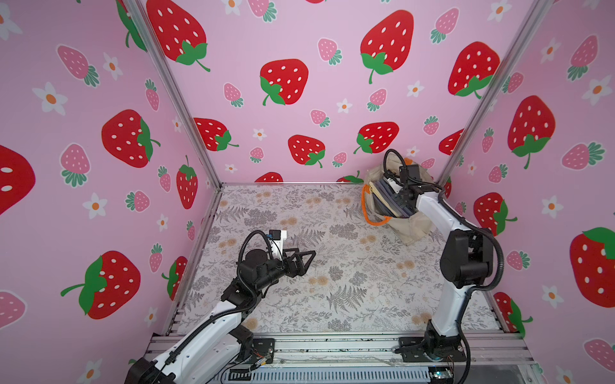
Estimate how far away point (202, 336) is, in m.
0.49
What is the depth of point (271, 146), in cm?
110.2
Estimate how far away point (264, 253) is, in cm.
62.2
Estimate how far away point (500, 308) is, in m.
0.88
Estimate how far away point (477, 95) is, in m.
0.92
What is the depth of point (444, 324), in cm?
62.8
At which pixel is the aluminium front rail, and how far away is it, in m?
(488, 359), 0.745 m
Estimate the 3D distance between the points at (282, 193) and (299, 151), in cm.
23.8
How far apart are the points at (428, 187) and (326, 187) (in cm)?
59.3
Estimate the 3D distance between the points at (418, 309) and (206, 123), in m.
1.13
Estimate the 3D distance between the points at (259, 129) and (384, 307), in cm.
88.4
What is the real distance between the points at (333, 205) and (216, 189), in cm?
64.4
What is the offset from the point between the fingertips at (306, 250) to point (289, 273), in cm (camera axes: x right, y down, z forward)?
-4.6, 5.3, -8.0
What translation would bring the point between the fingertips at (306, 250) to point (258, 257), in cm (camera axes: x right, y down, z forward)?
-11.7, -1.3, -16.0
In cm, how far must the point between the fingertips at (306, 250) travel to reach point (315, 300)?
22.4
